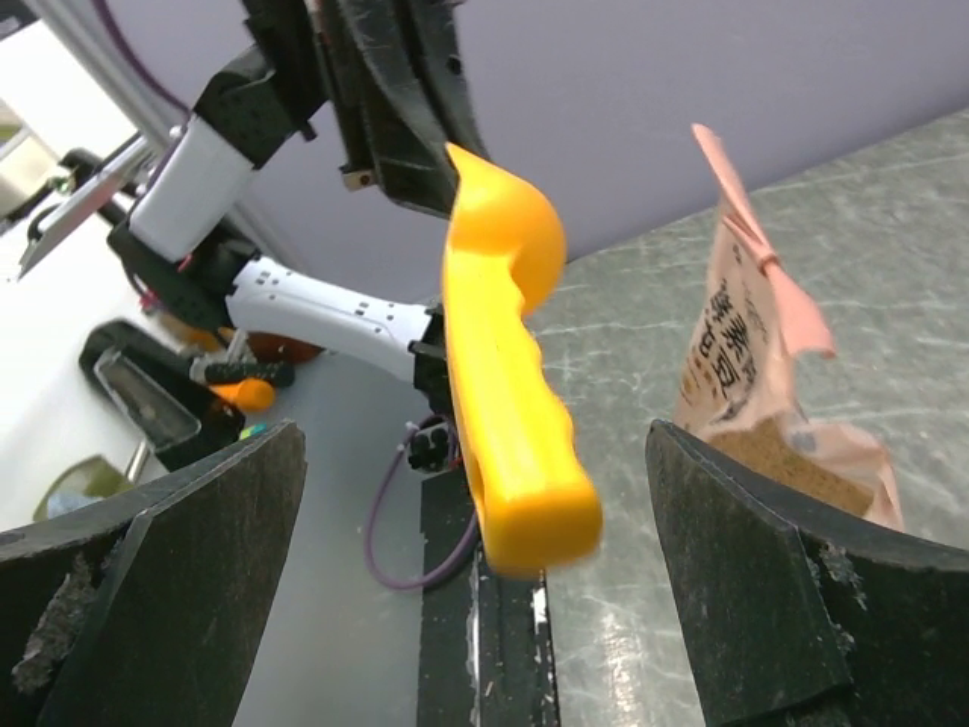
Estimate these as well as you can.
Q: To move the bag at (759, 321) farther from the middle of the picture, which way would it have to go, left or right?
A: right
Q: From which side should air be blown at the bag at (759, 321) to move it toward the photo's middle, right or left?
A: right
